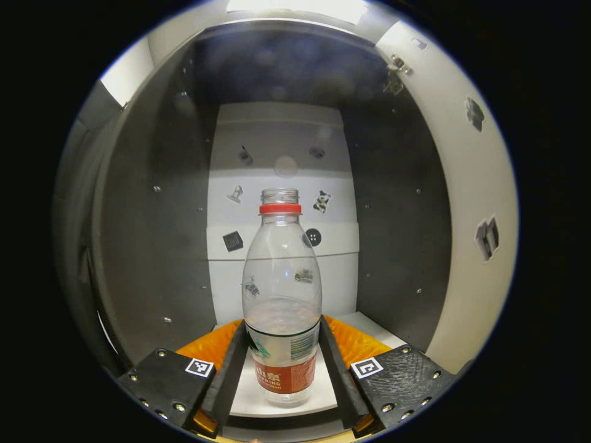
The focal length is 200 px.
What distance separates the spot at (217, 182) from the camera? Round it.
42 cm.

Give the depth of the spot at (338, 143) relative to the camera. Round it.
48 cm.

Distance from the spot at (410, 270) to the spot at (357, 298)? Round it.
22 cm.

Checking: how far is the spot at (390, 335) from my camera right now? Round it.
27 cm.

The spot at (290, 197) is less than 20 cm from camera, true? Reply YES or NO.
YES.

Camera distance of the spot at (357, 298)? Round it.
44 cm.

